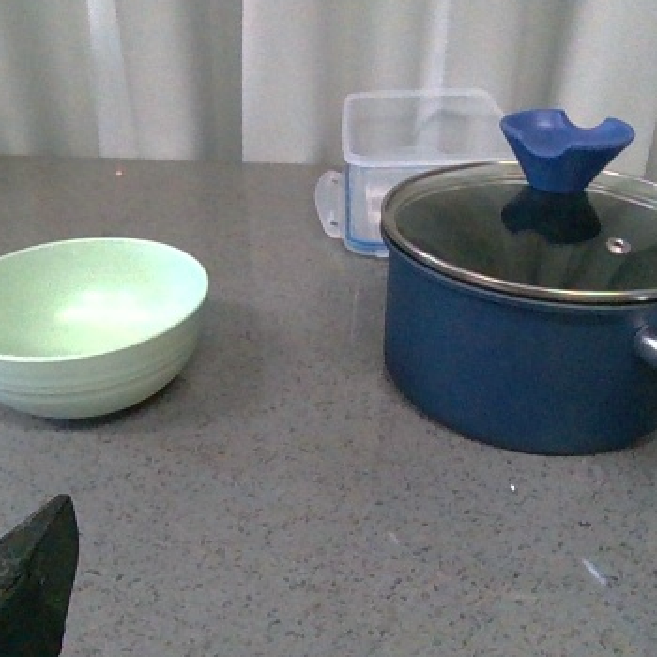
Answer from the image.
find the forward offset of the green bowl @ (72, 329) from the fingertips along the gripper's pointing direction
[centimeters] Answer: 30 cm
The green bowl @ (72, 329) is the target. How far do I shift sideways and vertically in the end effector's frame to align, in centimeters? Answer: Left: 14 cm / down: 14 cm
